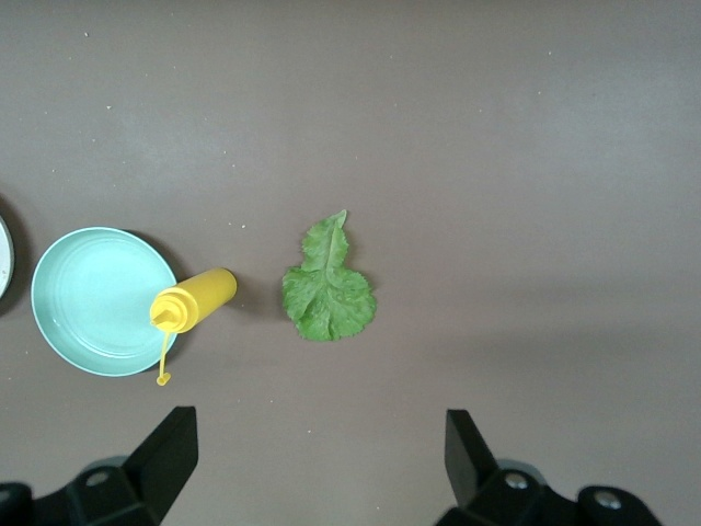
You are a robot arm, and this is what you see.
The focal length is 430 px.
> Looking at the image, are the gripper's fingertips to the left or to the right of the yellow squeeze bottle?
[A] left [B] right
B
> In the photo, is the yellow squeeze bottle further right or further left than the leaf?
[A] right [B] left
B
